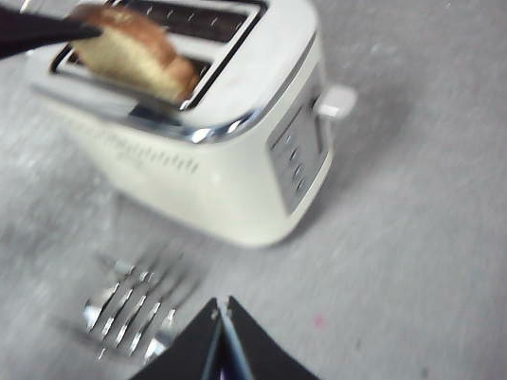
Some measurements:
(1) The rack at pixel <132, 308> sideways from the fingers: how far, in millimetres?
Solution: Left by 94mm.
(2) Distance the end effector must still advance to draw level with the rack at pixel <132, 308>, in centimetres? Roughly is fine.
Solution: About 28cm.
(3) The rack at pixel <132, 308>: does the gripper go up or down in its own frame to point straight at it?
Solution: Down.
